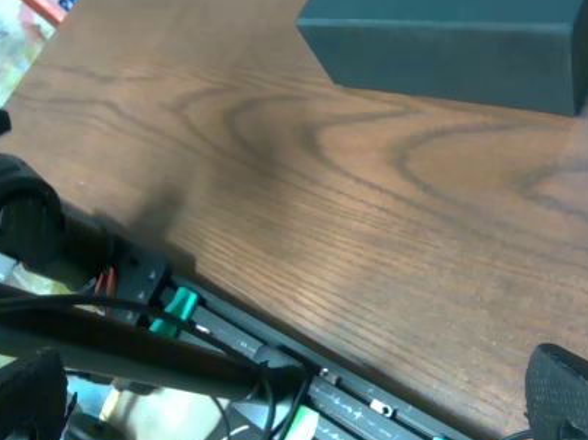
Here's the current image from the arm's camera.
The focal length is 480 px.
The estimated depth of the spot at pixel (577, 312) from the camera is 10.7 inches.
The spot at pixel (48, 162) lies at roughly 26.6 inches from the camera.
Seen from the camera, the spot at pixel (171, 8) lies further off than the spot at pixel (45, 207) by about 11.5 inches.
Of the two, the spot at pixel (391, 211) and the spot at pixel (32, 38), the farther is the spot at pixel (32, 38).
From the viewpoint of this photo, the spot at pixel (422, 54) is 13.2 inches away.
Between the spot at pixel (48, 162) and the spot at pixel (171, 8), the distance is 11.3 inches.
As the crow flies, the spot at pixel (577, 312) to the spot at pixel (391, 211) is 5.4 inches.
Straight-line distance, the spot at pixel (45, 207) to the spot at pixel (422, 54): 12.7 inches.
